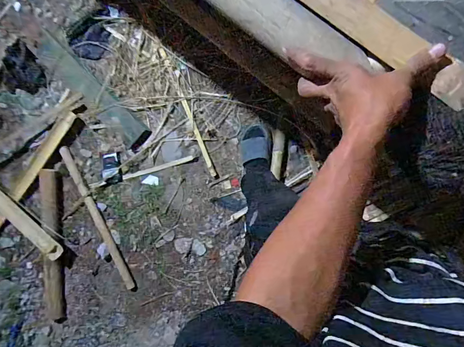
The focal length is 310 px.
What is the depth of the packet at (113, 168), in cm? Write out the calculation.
Opposite edges: (109, 153), (112, 184)
True size ~ 13.1 cm
Size in pixels = sqrt((112 - 109)**2 + (184 - 153)**2) = 31 px
Depth = focal length * true size / size in pixels = 310 * 13.1 / 31 = 131.0 cm
